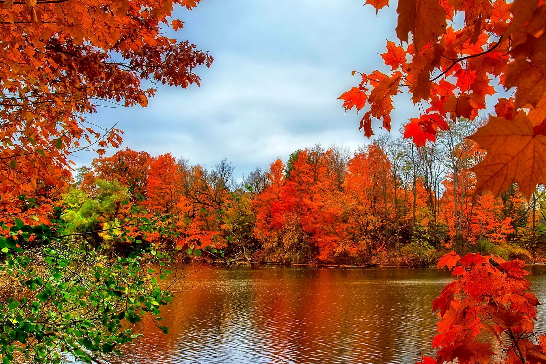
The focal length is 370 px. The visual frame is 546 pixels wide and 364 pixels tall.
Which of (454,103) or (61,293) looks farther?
(61,293)

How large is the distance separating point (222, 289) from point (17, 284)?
36.7ft

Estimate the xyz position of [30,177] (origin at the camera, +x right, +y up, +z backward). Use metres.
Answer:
(-1.80, 0.03, -2.84)

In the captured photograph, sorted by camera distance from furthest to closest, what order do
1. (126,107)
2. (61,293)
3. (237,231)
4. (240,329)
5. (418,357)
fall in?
(237,231)
(240,329)
(418,357)
(126,107)
(61,293)

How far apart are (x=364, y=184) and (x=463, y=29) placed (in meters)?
26.3

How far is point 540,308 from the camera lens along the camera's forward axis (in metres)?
10.4

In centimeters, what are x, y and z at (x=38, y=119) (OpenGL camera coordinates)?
(-148, 39, -241)

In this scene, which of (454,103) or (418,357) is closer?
(454,103)

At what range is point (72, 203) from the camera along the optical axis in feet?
72.4

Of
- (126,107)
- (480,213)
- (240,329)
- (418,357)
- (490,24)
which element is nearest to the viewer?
(490,24)

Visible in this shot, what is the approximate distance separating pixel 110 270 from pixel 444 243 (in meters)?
24.4

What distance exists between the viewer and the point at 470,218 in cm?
2332

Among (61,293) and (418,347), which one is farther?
(418,347)

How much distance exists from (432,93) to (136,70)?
2961 mm

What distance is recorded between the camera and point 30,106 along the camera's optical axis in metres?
2.43

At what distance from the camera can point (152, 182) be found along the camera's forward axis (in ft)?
94.7

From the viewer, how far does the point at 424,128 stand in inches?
57.1

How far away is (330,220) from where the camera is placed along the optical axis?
90.4 ft

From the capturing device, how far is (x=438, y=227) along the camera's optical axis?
79.7 ft

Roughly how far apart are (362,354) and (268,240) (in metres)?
23.5

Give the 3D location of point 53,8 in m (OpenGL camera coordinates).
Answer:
(-1.07, 0.85, -1.87)

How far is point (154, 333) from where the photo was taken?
9251mm

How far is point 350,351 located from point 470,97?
747 cm
